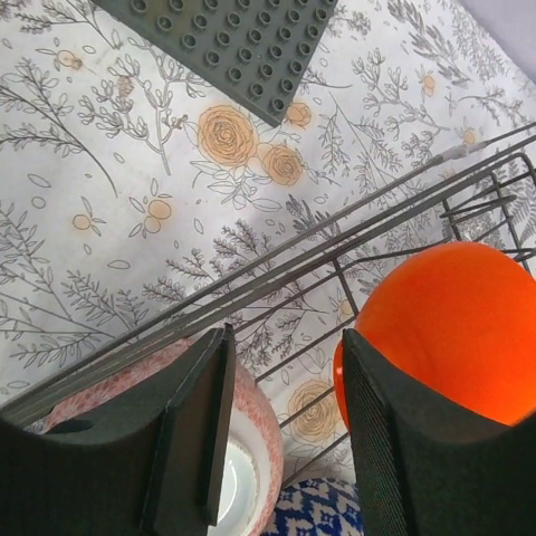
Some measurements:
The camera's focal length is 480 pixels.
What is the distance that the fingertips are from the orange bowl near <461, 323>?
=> 6.4 centimeters
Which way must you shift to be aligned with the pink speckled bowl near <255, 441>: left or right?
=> Left
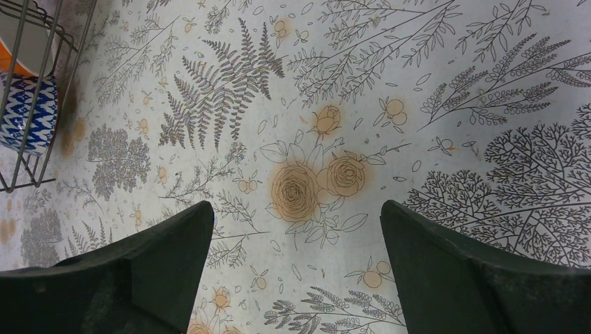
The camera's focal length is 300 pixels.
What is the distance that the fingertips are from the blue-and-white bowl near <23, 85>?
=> 38.6 centimeters
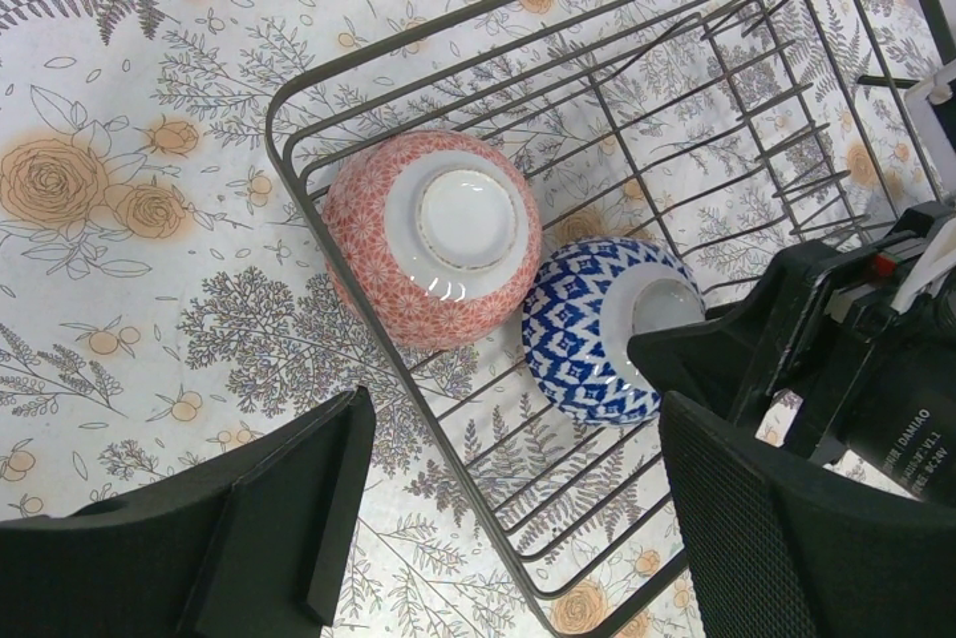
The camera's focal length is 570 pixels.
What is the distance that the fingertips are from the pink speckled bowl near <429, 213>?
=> 12.7 centimeters
